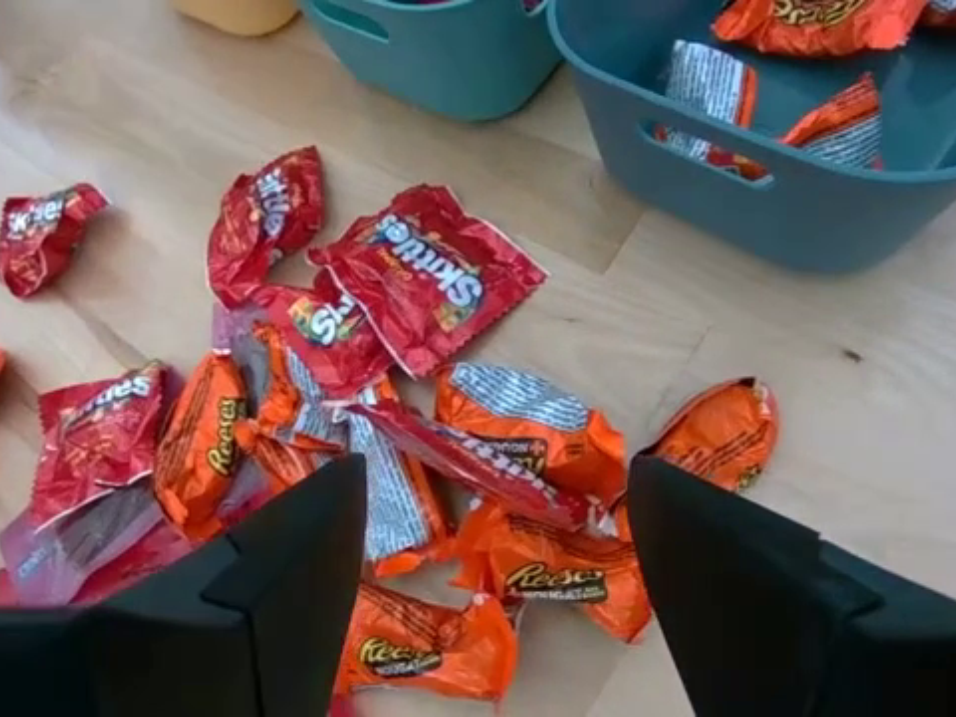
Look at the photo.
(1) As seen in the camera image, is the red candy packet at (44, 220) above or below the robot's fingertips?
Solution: In the camera image, the red candy packet at (44, 220) is above the robot's fingertips.
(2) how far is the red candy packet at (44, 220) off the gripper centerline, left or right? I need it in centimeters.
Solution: It's 22.0 cm left.
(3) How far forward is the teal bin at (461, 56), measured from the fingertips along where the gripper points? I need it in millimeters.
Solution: About 188 mm along the axis.
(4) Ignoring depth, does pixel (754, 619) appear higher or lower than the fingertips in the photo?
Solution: In the photo, pixel (754, 619) appears lower than the fingertips.
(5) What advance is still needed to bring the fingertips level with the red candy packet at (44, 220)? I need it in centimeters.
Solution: Something like 24.9 cm.
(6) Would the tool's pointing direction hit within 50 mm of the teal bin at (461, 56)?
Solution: no
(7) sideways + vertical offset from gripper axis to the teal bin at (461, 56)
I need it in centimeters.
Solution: It's 0.2 cm left and 7.9 cm up.
